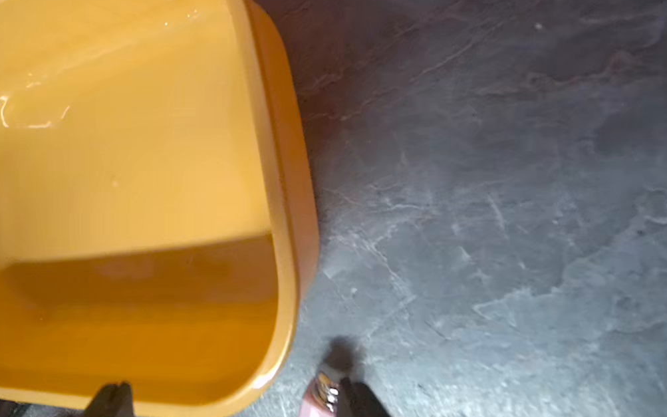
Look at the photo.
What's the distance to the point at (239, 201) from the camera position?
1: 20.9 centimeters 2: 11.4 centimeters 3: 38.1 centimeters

1

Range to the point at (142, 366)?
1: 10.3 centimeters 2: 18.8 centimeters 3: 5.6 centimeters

2

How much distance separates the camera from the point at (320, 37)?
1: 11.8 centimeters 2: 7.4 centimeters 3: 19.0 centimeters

3

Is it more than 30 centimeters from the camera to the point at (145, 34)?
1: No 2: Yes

1

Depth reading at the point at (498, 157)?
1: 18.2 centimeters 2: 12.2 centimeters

1

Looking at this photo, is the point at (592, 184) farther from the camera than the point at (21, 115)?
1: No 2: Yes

1

